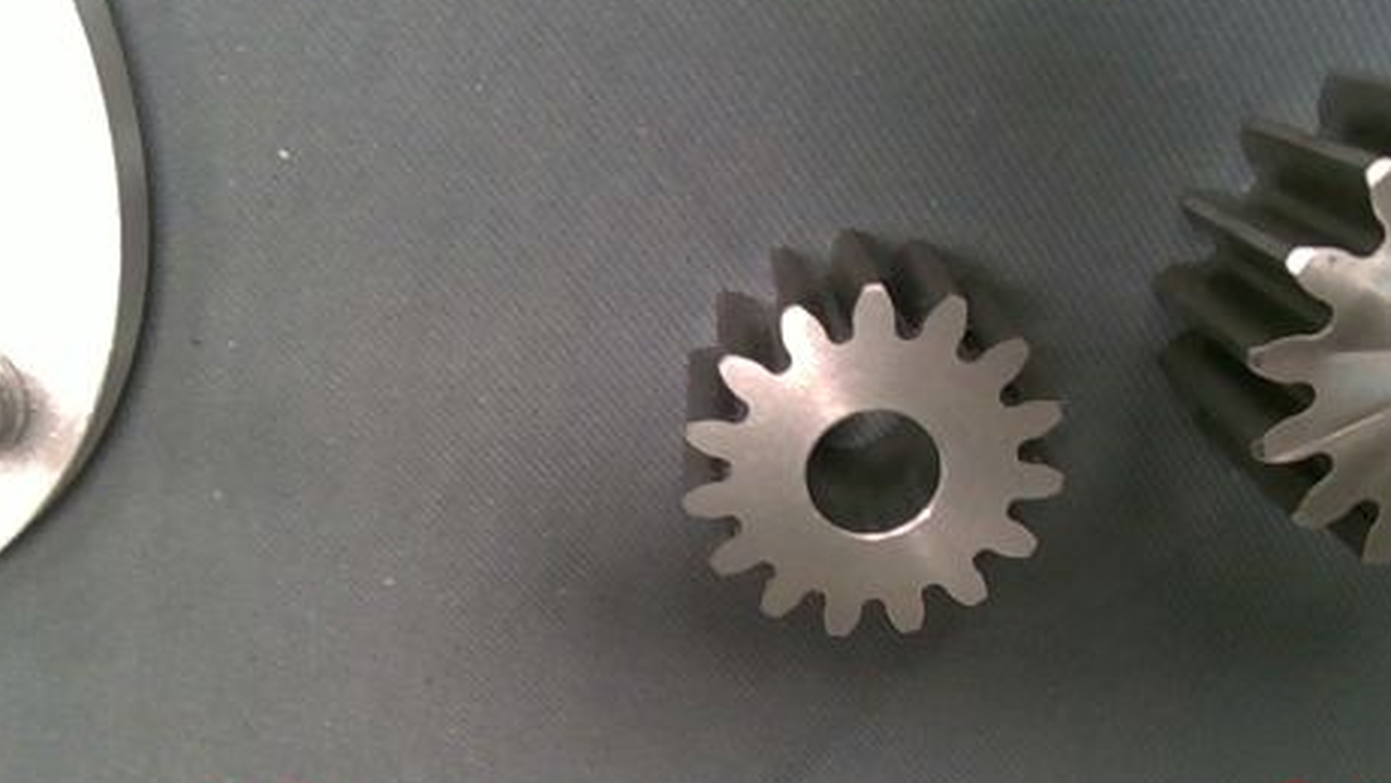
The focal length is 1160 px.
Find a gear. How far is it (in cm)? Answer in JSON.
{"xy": [811, 383], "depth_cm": 12.4}
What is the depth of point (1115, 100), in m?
0.133
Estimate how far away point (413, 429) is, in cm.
15.2
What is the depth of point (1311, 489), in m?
0.120
